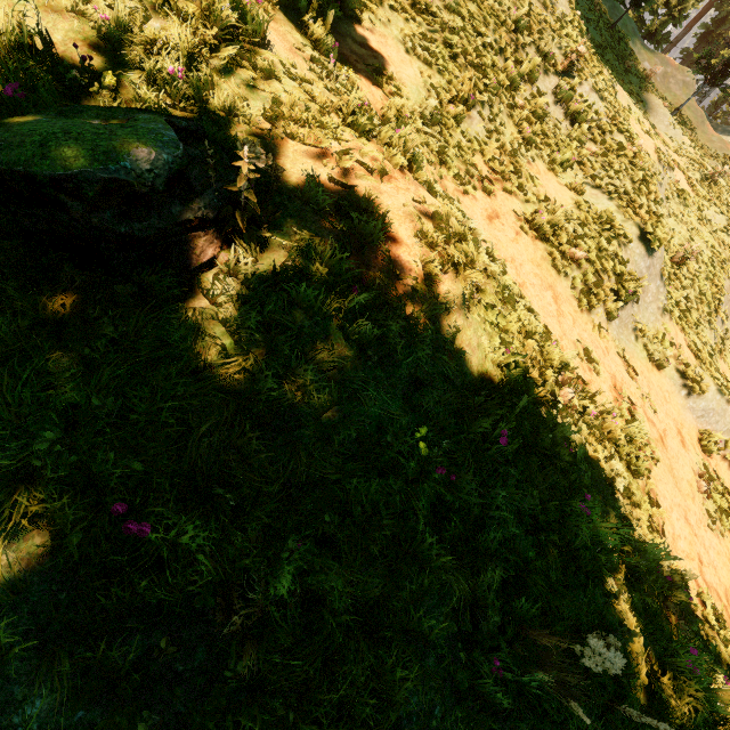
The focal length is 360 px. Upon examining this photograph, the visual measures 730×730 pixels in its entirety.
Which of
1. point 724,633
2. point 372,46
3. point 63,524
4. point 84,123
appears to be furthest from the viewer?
point 372,46

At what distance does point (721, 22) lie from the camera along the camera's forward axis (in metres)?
41.9

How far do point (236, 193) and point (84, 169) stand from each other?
935 millimetres

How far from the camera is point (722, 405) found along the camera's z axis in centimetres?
957

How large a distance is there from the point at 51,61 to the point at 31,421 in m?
3.05

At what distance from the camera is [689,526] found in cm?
665

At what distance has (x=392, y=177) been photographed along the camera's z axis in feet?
12.4

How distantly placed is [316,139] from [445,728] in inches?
182

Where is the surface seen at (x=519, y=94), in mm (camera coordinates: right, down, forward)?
(4244, -7439, 10023)

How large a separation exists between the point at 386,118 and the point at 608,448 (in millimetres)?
6348

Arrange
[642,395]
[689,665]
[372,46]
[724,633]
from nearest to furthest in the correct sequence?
[689,665] → [724,633] → [372,46] → [642,395]

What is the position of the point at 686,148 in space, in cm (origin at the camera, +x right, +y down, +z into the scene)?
(1662, -1119, 1889)

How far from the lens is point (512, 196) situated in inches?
320

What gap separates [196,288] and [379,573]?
212 cm

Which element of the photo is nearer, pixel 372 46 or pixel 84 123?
pixel 84 123

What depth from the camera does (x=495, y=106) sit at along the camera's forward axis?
898 cm

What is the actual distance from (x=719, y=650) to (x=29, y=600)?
7.37 metres

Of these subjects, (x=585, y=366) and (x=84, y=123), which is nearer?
(x=84, y=123)

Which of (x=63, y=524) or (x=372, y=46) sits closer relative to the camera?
(x=63, y=524)

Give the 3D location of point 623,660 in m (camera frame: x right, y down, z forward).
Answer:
(1.46, 1.67, 2.06)

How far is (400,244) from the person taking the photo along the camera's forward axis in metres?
3.13

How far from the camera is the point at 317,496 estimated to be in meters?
2.18

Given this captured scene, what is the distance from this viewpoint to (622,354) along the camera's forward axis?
843 cm
